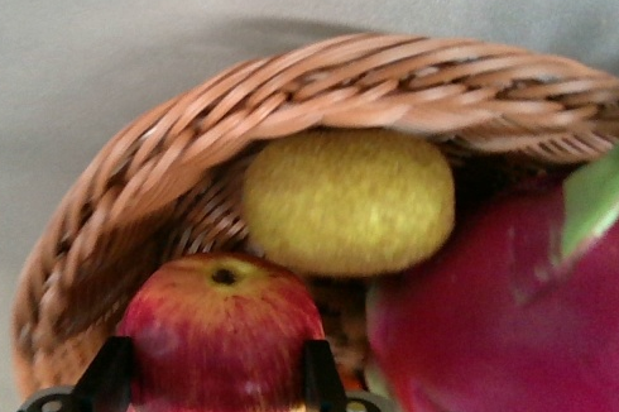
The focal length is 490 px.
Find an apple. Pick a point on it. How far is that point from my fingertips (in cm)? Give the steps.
Where the fingertips would meet: at (217, 381), depth ≈ 16.4 cm
Apple: at (220, 324), depth ≈ 14.2 cm
Ahead = object depth - fingertip depth = 14.2 - 16.4 = -2.2 cm
Right of the fingertips ≈ 0.2 cm
Down from the fingertips ≈ -2.5 cm
Total distance = sqrt(ahead^2 + right^2 + down^2) = sqrt((-2.2)^2 + 0.2^2 + (-2.5)^2) = 3.3 cm
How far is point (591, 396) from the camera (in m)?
0.115
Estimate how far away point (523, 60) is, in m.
0.124
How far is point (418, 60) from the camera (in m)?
0.122
